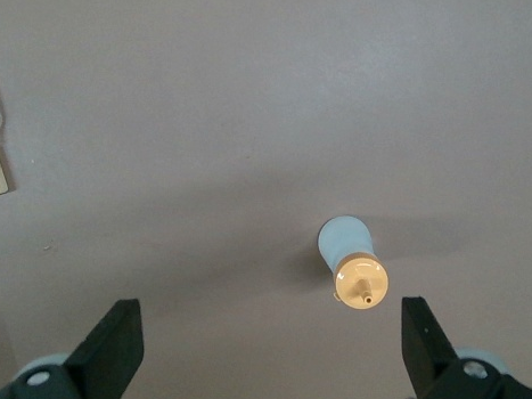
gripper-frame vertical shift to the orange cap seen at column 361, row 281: down: 4 inches
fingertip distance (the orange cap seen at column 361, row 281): 11 inches
